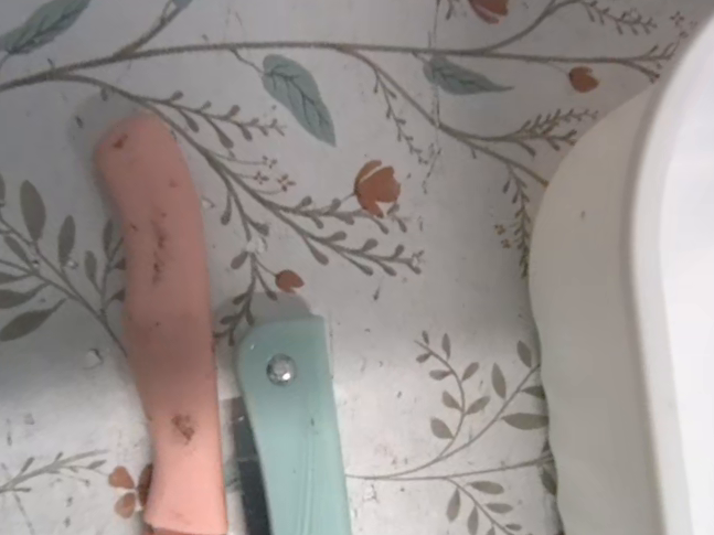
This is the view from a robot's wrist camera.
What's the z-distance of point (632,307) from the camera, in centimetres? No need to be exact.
13
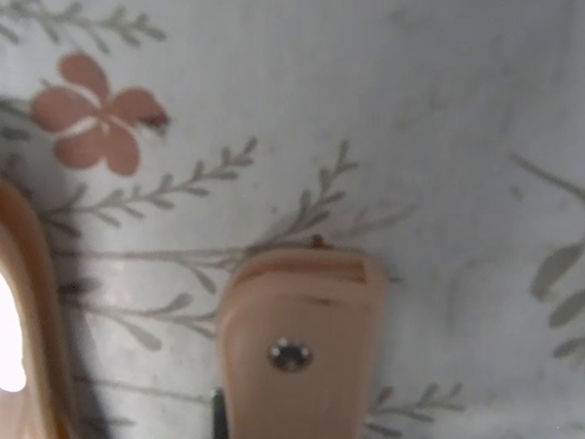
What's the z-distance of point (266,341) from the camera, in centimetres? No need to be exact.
7
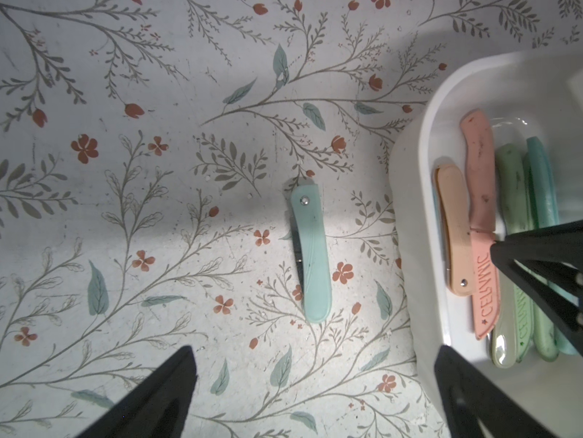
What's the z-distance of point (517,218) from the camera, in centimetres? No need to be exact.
18
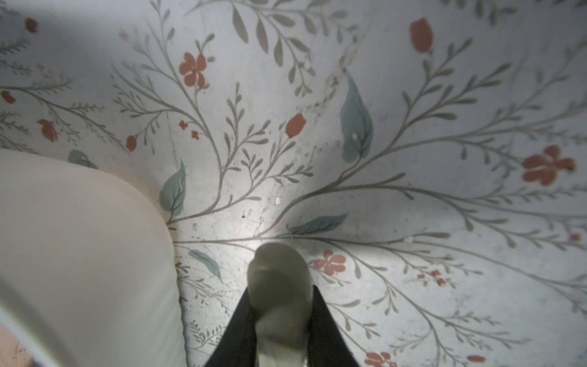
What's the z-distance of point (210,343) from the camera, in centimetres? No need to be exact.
15
